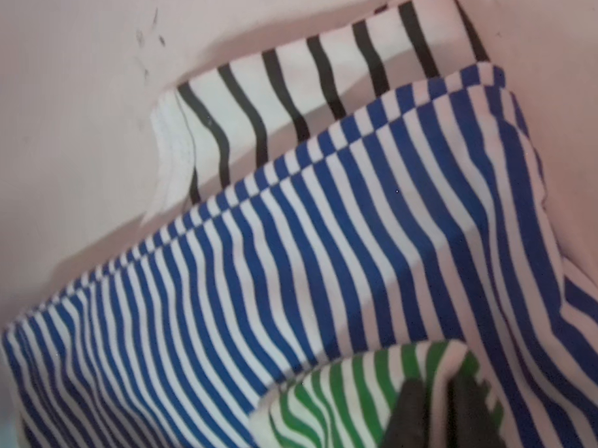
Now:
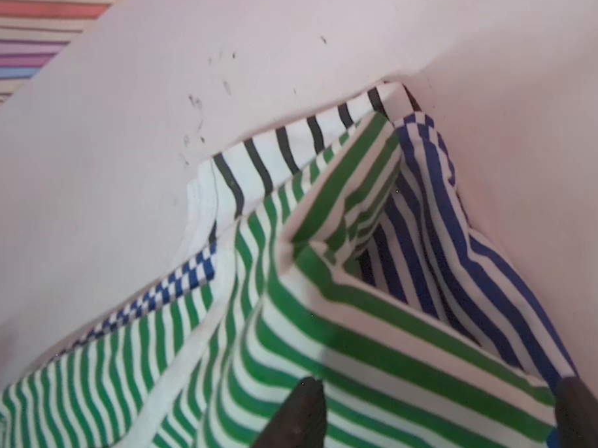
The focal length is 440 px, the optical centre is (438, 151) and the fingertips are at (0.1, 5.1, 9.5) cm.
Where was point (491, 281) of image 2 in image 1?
[594, 353]
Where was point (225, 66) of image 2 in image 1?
out of view
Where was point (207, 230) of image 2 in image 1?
[186, 179]
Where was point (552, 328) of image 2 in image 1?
out of view
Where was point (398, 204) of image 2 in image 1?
[459, 218]
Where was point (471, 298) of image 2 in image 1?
[565, 375]
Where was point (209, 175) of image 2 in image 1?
[176, 110]
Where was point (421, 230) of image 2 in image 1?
[493, 265]
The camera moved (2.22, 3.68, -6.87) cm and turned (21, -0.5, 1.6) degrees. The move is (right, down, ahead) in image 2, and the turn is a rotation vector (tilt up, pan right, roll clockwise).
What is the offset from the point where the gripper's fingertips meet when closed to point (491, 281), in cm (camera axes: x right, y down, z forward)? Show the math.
Same point in image 1: (594, 353)
Lens distortion: small
Without the rotation = (594, 353) rotated by (-21, 0.5, -1.6) degrees = (656, 596)
Parallax in y = 596 − 281 = 315 px
Pixels from centre = 596 − 151 = 445 px
Depth = (focal length × move down − pixels from centre × move ahead) ÷ parallax = (440 × 3.68 − 445 × (-6.87)) ÷ 315 = (1619.2 − (-3057.15)) ÷ 315 = 4676.35 ÷ 315 = 14.8 cm
Right of the camera ≈ 1.8 cm
Down from the camera ≈ 4.1 cm
From the fingertips = (right, down, depth) − fingertips = (1.8, 4.1, 14.8) − (0.1, 5.1, 9.5) = (1.7, -1.0, 5.3) cm
Between the fingers? no
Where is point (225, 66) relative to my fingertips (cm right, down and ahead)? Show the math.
Same point in image 1: out of view, so can't triangulate
Depth ≈ 28.2 cm
Right of the camera ≈ -13.6 cm
Down from the camera ≈ -5.1 cm
From the fingertips = (right, down, depth) − fingertips = (-13.6, -5.1, 28.2) − (0.1, 5.1, 9.5) = (-13.7, -10.2, 18.7) cm
Between the fingers? no
